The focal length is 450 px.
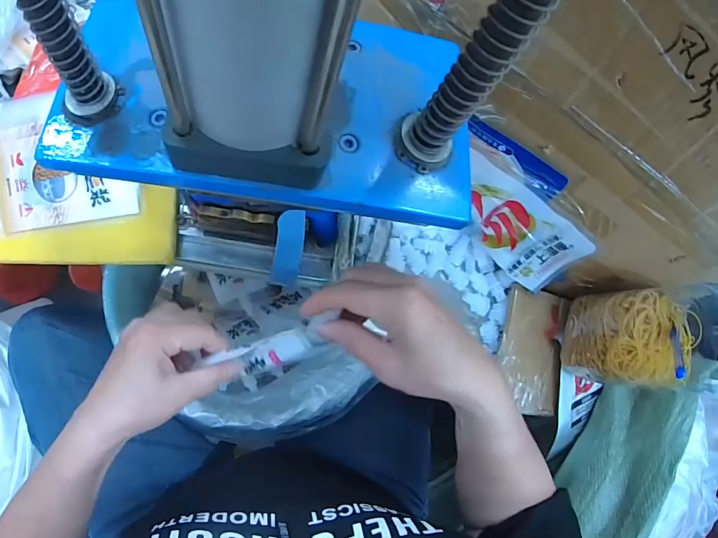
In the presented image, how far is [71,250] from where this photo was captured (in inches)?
14.32

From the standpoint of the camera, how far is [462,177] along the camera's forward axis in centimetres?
23.6

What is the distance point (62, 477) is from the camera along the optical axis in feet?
0.78

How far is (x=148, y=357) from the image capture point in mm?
263

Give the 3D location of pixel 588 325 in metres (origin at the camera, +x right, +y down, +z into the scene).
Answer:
(0.227, 0.057, 0.391)

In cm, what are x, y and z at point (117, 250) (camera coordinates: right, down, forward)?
(-22.7, -1.5, 37.8)

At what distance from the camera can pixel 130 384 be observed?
10.10 inches

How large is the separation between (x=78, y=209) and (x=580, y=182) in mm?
448

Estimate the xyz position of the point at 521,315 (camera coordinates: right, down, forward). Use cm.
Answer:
(17.3, 5.0, 44.6)

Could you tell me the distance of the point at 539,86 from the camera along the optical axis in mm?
269

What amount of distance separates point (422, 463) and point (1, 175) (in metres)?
0.60

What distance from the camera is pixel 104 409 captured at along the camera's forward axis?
25.1 cm

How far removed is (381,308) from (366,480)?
29.1cm

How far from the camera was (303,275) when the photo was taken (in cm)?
45.0

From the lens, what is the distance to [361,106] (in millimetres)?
227

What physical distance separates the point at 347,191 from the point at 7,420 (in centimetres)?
63.7
